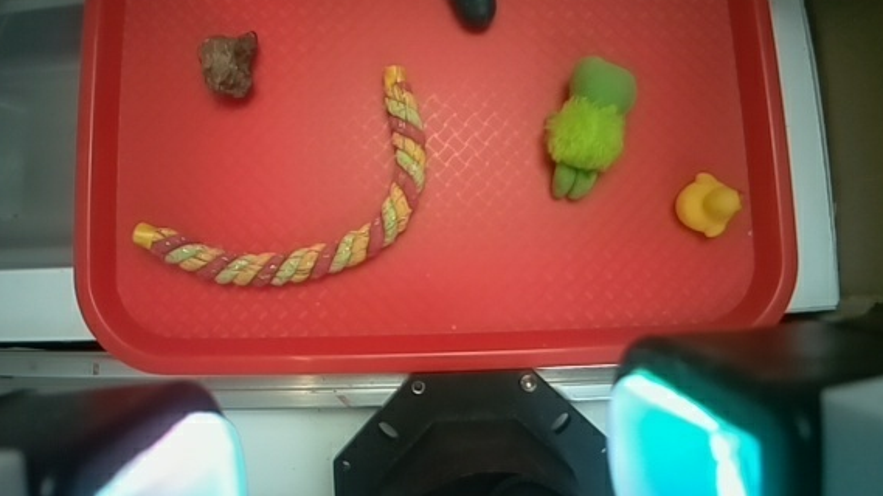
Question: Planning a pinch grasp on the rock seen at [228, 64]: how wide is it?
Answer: Best guess: 1.1 in.

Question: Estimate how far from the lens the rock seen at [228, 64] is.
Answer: The camera is 10.9 in from the rock seen at [228, 64].

